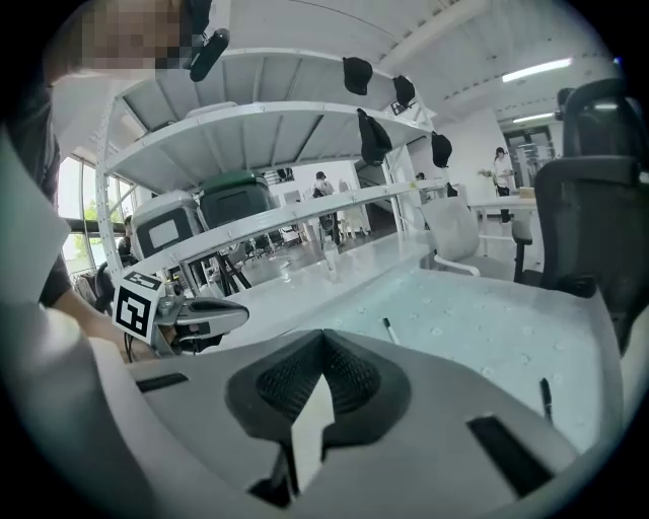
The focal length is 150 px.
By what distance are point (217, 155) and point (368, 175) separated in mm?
5153

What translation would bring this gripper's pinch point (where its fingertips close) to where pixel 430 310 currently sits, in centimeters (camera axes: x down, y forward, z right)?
(9.7, 24.8, 29.2)

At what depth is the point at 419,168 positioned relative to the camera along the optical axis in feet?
13.063

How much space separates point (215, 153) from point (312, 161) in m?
0.737

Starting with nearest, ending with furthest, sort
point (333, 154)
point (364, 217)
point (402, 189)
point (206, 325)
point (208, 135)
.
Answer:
point (206, 325) → point (208, 135) → point (402, 189) → point (333, 154) → point (364, 217)

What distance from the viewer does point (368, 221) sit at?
3704 millimetres

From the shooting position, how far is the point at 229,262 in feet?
5.098

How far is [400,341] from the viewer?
304mm

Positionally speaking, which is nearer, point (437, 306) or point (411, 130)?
point (437, 306)

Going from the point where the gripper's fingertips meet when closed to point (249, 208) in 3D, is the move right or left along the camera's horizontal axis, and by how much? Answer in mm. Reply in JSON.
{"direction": "left", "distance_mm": 295}

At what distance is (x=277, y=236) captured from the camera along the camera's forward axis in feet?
14.775

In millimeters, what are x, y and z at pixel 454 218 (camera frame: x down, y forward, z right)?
(-249, 837, 872)

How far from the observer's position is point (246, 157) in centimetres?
74.9

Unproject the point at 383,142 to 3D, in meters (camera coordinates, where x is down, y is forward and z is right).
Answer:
(-0.501, 0.565, 0.260)

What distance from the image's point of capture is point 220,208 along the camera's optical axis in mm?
519

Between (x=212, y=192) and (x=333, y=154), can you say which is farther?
(x=333, y=154)

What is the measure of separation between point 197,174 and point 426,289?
1.241 metres

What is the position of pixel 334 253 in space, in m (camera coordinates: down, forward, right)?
(-0.006, 0.690, 0.040)

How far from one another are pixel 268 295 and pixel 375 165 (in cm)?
85.3

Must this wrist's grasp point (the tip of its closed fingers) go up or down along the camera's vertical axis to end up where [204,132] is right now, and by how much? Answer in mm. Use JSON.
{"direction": "up", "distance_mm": 526}

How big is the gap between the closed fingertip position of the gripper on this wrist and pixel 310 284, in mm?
696

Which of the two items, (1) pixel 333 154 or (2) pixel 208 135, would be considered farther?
(1) pixel 333 154

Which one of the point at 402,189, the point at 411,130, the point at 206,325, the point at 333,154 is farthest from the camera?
the point at 333,154

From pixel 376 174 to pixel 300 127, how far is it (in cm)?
479.8

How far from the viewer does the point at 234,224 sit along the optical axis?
43.1cm

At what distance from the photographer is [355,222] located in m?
3.758

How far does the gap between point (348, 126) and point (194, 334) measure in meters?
1.048
